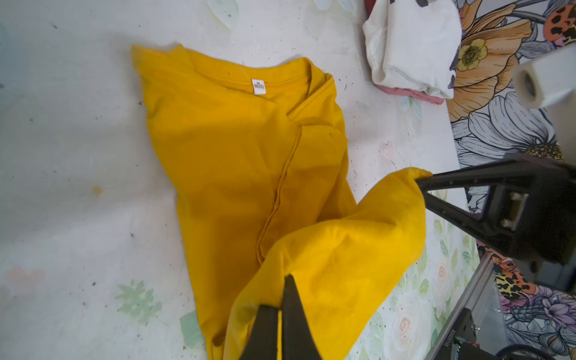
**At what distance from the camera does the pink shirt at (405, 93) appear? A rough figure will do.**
approx. 38 cm

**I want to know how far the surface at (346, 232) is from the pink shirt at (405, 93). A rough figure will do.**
approx. 37 cm

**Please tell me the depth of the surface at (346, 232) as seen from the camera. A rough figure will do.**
approx. 11 cm

